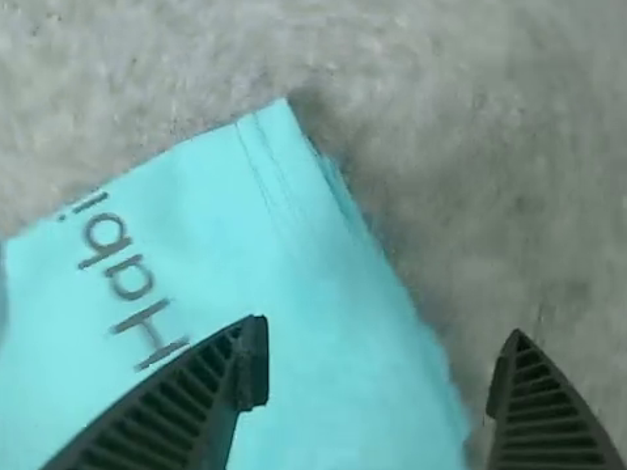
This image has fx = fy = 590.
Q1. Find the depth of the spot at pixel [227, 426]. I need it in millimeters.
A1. 109 millimeters.

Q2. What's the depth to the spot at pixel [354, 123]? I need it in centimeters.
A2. 19.3 centimeters.

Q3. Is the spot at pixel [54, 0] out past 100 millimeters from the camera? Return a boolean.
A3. True

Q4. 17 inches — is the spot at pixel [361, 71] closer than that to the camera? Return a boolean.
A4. True

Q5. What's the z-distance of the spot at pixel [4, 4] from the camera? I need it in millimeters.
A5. 184 millimeters.

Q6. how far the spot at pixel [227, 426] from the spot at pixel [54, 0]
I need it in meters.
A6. 0.147 meters.

